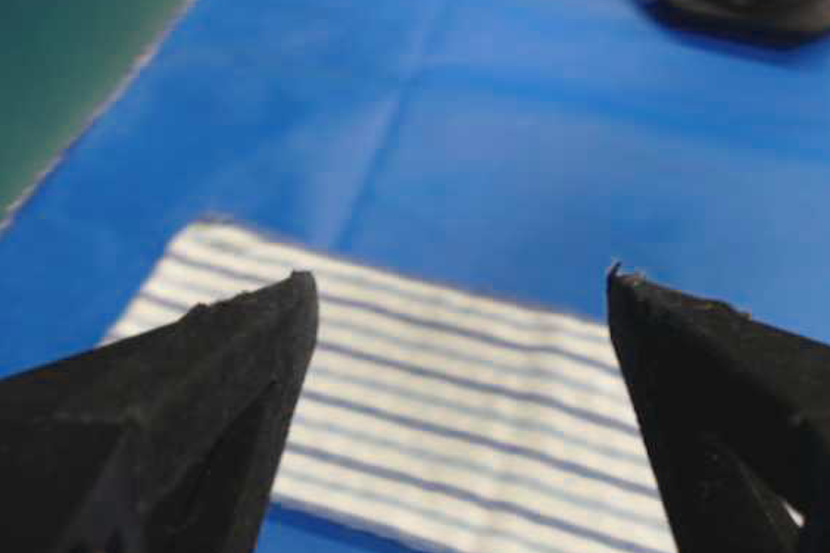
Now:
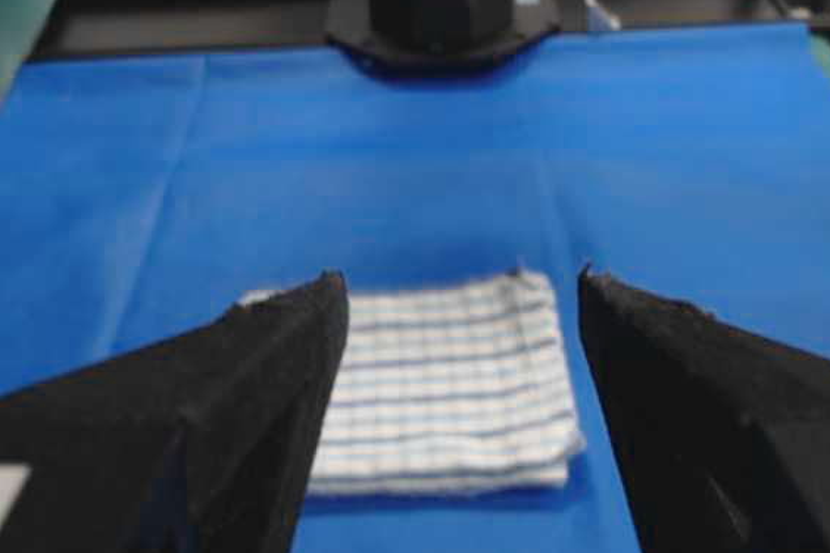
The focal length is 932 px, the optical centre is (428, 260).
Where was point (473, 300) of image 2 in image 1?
hidden
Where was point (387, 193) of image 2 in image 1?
[651, 182]
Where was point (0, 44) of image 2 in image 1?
out of view
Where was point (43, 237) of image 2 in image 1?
[247, 135]
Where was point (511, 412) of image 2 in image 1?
hidden
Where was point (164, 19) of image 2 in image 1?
out of view
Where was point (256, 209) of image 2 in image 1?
[492, 163]
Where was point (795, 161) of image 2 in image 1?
out of view
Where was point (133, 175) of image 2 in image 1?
[358, 81]
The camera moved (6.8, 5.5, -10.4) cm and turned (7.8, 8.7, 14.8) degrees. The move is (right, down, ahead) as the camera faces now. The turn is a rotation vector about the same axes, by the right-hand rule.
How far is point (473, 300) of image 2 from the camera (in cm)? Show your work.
Same point in image 1: hidden, so can't triangulate
Depth by eye ≈ 55.5 cm
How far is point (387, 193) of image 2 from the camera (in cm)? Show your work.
Same point in image 1: (651, 182)
Lens distortion: small
Corrected for the turn = (651, 182) rotated by (-7.8, -8.7, -14.8) degrees = (496, 273)
Parallax in x = 496 − 387 = 109 px
Pixels from centre = 496 − 428 = 68 px
Depth = (focal length × move right − pixels from centre × move ahead) ÷ parallax = (932 × 6.8 − 68 × (-10.4)) ÷ 109 = (6337.6 − (-707.2)) ÷ 109 = 7044.8 ÷ 109 = 64.6 cm
